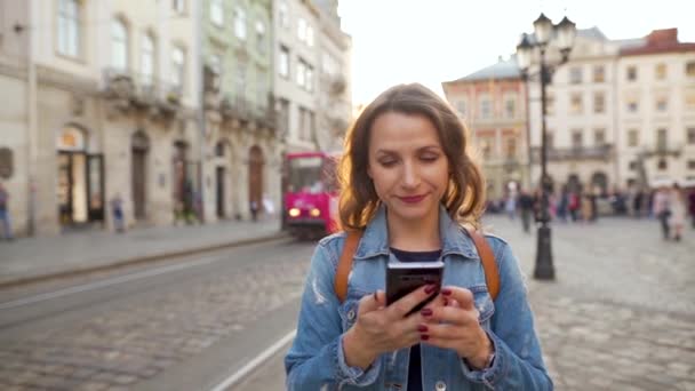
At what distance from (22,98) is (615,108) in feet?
175

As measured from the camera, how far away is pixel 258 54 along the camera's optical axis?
34.7m

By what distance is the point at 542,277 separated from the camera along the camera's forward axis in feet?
30.2

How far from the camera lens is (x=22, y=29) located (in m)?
17.4

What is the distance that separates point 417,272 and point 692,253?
13.9 metres

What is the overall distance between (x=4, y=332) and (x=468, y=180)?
20.1 ft

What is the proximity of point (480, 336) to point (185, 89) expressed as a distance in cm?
2749

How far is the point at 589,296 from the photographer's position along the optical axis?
7633mm

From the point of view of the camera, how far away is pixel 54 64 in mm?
18859

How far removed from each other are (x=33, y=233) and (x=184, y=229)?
585 cm

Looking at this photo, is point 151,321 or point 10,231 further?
point 10,231

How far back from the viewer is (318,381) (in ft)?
5.29

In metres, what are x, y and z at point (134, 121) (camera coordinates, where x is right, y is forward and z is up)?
(-8.73, 22.88, 3.02)

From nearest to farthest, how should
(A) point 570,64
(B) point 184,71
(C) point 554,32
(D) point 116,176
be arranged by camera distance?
(C) point 554,32 → (D) point 116,176 → (B) point 184,71 → (A) point 570,64

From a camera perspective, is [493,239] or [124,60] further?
[124,60]

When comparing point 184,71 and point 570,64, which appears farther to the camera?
point 570,64

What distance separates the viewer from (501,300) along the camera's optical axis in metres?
1.71

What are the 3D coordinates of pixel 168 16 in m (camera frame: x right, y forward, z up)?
(-8.17, 25.50, 8.17)

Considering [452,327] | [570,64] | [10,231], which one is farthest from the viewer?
[570,64]

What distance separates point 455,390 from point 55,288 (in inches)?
362

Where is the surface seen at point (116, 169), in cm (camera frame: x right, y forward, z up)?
(-900, 2172, 100)

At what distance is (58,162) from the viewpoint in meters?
19.5

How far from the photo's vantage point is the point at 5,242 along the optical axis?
52.1 ft
